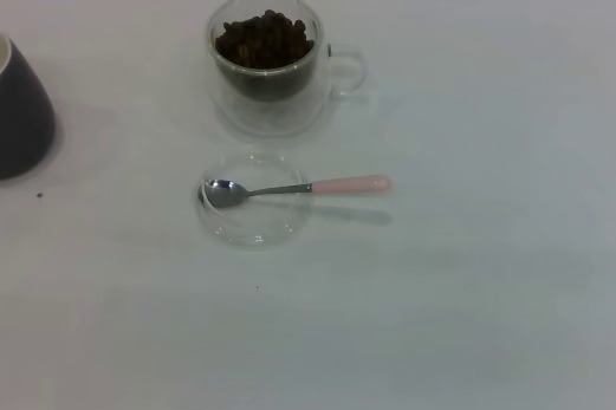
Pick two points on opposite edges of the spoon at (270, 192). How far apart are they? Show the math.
True span: about 13.9 cm
Edges: (205, 194), (388, 189)
Span in pixels = sqrt((388 - 205)^2 + (194 - 189)^2) = 183 px
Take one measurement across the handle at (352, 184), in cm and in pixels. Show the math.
True span: about 6.0 cm
Edges: (312, 184), (390, 184)
Span in pixels = 390 - 312 = 78 px
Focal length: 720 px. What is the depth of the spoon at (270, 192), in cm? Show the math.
Depth = focal length * true span / span in pixels = 720 * 13.9 / 183 = 54.7 cm
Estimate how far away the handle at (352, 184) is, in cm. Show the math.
Depth = focal length * true span / span in pixels = 720 * 6.0 / 78 = 55.4 cm
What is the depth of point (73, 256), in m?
0.516
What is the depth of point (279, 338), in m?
0.493
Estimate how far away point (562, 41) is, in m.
0.640
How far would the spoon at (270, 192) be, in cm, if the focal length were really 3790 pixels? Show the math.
Depth = focal length * true span / span in pixels = 3790 * 13.9 / 183 = 287.9 cm
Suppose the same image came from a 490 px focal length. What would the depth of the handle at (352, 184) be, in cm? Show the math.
Depth = focal length * true span / span in pixels = 490 * 6.0 / 78 = 37.7 cm
